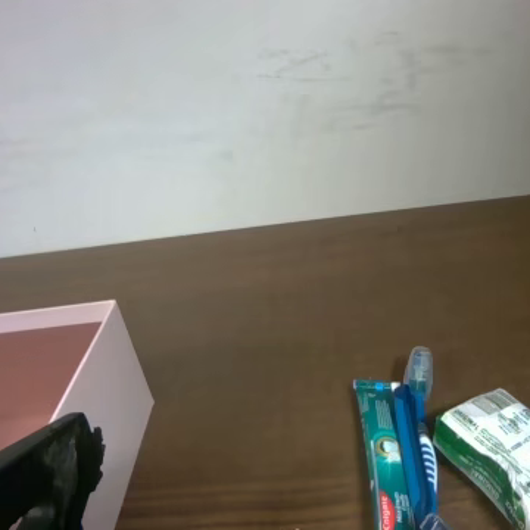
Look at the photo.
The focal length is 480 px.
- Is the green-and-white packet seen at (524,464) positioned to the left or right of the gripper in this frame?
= right
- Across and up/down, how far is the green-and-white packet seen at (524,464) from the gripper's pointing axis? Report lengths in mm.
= 103 to the right, then 124 down
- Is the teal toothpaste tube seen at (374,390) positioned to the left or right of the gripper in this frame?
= right
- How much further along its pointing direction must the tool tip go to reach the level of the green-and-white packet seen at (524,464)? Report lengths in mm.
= 108
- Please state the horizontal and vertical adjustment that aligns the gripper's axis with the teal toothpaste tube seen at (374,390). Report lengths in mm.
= 34 to the right, then 145 down
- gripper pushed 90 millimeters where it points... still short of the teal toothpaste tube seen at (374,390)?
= yes
